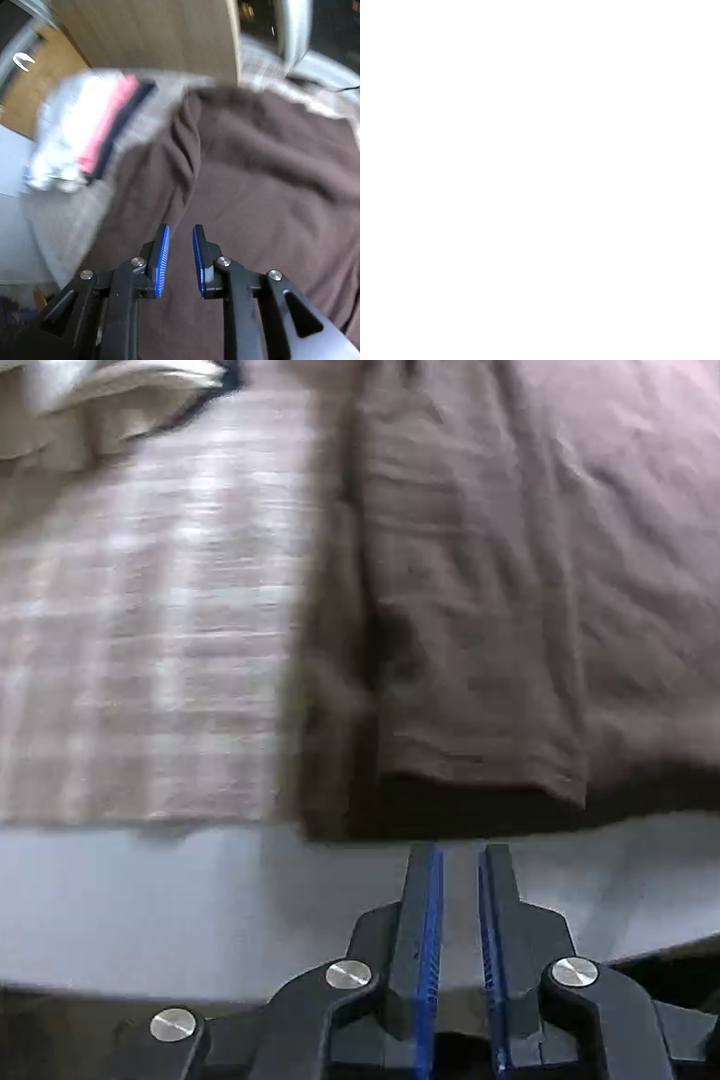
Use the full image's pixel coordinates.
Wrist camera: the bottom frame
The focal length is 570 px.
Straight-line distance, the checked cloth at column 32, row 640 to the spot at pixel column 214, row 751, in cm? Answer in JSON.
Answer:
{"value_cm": 11.6}
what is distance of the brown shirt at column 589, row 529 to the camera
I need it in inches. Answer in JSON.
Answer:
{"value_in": 11.2}
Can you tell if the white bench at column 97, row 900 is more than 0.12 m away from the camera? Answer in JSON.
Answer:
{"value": true}
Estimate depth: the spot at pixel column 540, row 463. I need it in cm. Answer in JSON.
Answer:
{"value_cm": 29.5}
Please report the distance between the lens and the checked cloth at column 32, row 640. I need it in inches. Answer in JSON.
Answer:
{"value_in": 10.0}
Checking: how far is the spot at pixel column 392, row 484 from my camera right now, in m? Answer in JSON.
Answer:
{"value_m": 0.278}
